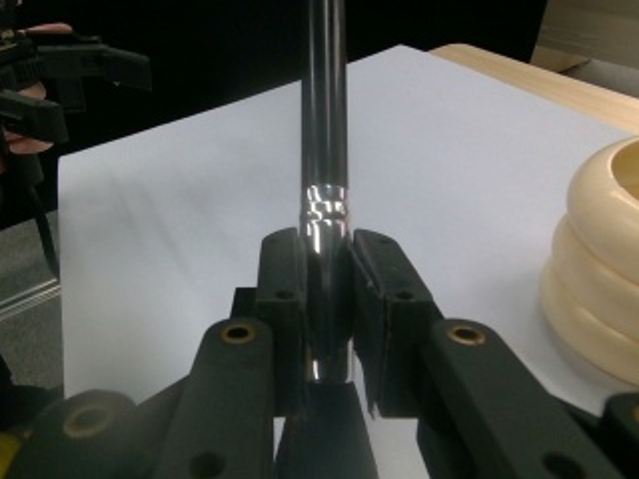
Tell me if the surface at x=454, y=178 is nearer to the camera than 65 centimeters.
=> Yes.
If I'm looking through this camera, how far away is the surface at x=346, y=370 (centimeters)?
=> 9.1 centimeters.
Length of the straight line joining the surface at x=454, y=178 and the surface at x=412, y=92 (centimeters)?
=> 17.7 centimeters.
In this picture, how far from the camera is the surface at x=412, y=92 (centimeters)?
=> 51.5 centimeters.
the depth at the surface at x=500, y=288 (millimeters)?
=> 291 millimeters.
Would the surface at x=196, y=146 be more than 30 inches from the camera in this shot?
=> No.
